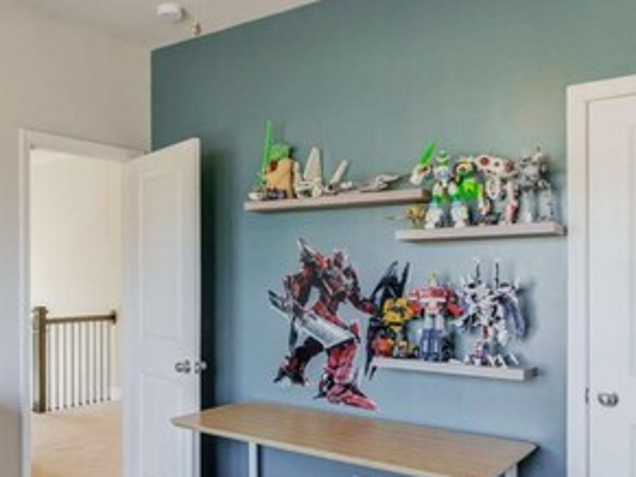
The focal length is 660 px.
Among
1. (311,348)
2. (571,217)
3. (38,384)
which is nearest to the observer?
(571,217)

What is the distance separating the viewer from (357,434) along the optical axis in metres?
2.85

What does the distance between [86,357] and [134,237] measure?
337 centimetres

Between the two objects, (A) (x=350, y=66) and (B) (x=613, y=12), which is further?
(A) (x=350, y=66)

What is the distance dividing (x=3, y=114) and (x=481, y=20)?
7.23 feet

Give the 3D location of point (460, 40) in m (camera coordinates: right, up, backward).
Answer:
(0.57, 0.84, -3.07)

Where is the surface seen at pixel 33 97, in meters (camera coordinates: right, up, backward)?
(-1.45, 0.73, -3.21)

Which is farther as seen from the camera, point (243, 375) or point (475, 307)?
point (243, 375)

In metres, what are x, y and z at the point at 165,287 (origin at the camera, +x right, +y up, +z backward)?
(-0.83, -0.26, -3.47)

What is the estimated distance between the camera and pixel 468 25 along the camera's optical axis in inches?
120

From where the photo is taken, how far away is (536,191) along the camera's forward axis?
9.36ft

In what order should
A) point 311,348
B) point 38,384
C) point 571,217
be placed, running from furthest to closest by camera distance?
point 38,384 → point 311,348 → point 571,217

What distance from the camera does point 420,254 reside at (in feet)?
10.1

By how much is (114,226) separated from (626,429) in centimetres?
549

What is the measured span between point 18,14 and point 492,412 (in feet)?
9.41

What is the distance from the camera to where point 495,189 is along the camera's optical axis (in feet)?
9.40

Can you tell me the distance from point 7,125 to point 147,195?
0.87m

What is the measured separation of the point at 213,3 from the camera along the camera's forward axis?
3.34 meters

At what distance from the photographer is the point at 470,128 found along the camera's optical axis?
3029 mm

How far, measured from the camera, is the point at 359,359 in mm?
3190

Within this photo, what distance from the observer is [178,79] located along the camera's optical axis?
3.89 metres

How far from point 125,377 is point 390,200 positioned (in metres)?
1.87
